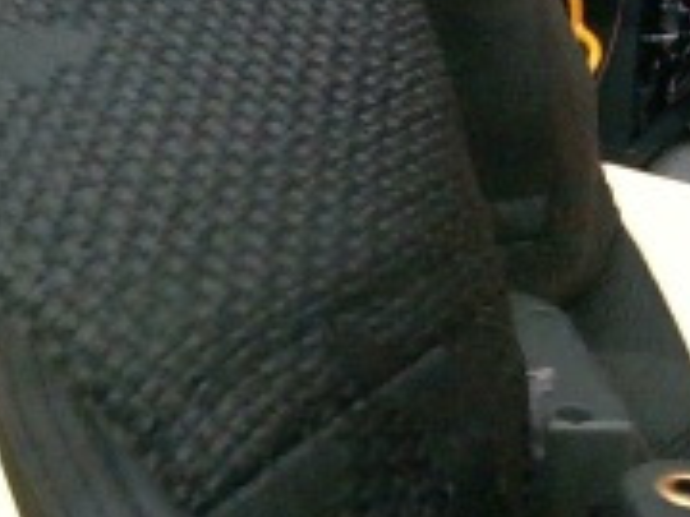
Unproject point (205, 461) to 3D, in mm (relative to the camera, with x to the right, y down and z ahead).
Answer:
(-9, 14, 55)

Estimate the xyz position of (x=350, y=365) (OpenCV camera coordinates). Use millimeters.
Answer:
(0, 8, 60)

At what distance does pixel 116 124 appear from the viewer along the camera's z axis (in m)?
0.060

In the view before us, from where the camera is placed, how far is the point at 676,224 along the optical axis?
0.555 metres

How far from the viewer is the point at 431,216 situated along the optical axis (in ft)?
0.222

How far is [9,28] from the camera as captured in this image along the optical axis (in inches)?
2.67

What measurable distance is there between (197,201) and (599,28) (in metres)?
1.682

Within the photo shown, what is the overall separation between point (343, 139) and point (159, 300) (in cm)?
1.9

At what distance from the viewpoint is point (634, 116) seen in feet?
5.929

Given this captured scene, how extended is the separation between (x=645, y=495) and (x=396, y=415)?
2.5 cm

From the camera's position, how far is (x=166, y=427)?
2.14 inches

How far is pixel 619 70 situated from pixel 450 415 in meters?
1.718

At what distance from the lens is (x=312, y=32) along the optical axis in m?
0.067

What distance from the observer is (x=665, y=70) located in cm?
191.9

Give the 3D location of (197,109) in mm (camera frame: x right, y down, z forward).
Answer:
(-11, -11, 62)

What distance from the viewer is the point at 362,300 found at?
0.203 feet
